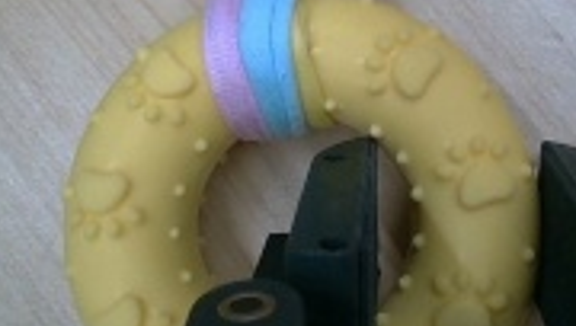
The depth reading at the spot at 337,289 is 72 millimeters.
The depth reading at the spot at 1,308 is 125 millimeters.
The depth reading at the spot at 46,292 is 124 millimeters.
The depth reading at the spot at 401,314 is 88 millimeters.
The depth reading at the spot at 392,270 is 98 millimeters.
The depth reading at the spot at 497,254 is 84 millimeters.
